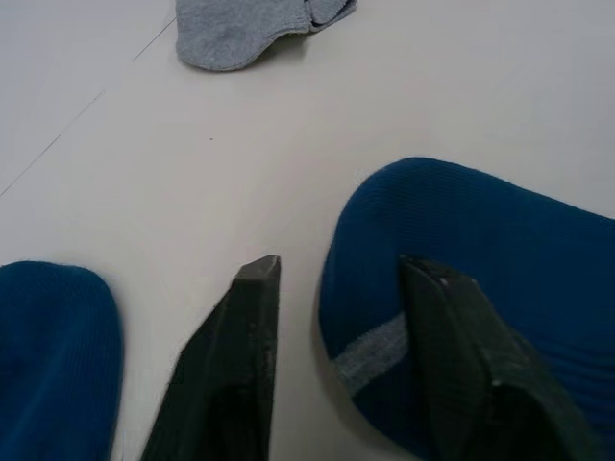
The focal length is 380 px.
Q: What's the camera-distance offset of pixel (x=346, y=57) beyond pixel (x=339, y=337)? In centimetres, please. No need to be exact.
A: 9
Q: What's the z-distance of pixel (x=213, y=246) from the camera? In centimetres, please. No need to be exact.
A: 12
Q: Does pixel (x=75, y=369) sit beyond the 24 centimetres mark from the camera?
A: No.
